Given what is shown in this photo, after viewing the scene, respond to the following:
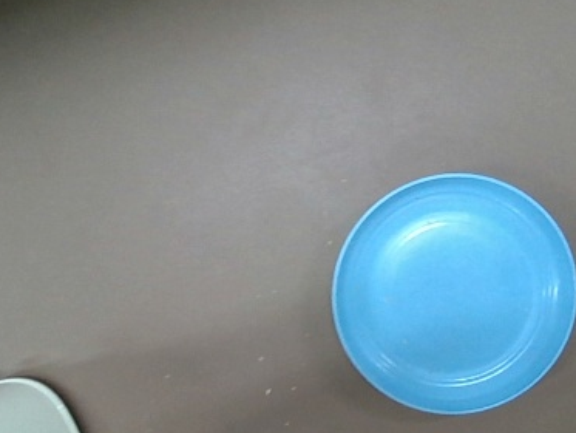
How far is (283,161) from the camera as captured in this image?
20.21 inches

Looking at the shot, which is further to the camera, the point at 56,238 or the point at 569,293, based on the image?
the point at 56,238

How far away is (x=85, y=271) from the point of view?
532mm

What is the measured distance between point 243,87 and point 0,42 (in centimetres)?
21.4

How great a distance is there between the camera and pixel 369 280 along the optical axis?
1.628 ft

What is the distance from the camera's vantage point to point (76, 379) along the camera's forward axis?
534mm

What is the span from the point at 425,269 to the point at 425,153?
97 millimetres

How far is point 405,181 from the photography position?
1.651 feet

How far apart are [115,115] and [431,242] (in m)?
0.29

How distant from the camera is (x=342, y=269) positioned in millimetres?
490

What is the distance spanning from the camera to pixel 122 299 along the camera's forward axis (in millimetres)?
529

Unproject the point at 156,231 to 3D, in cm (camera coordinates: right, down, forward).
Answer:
(-11.3, 1.4, 52.5)

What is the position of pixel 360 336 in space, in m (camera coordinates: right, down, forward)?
(0.061, 0.101, 0.494)

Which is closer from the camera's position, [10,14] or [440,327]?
[440,327]

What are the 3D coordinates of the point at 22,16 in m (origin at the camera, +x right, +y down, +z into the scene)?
(-0.226, -0.169, 0.535)

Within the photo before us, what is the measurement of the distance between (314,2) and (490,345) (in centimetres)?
32.1

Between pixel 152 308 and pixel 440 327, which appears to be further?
pixel 152 308

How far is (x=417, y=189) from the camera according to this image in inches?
19.13

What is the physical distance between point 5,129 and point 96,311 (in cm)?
17.6

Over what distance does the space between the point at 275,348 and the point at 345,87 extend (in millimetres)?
230

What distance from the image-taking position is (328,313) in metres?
0.51
